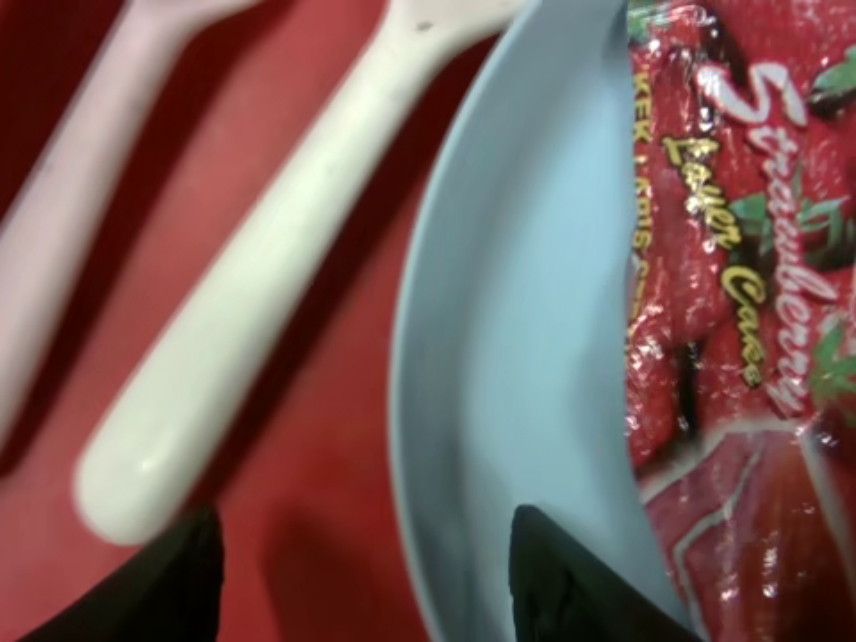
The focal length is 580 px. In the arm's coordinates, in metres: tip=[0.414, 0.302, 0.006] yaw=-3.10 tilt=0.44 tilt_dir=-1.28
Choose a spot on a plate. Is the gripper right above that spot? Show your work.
Plate: pixel (507, 362)
Going straight down, the gripper lands at: (371, 511)
Gap right in the picture ≈ 0.023 m
Gap up in the picture ≈ 0.027 m
Picture right, in the arm's axes = (cos(yaw), sin(yaw)) = (cos(-3.10), sin(-3.10)) = (-0.999, -0.042)
Picture up, in the arm's axes = (-sin(yaw), cos(yaw)) = (0.042, -0.999)
Move = gap right · picture right + gap up · picture up = 0.023 · (-0.999, -0.042) + 0.027 · (0.042, -0.999) = (-0.022, -0.028) m
Goal = tip + move = (0.414, 0.302) + (-0.022, -0.028) = (0.392, 0.274) m
Distance to move = √((-0.022)² + (-0.028)²) = 0.036 m
Lined up (within 0.02 m)? 0.036 ≥ 0.02, so no
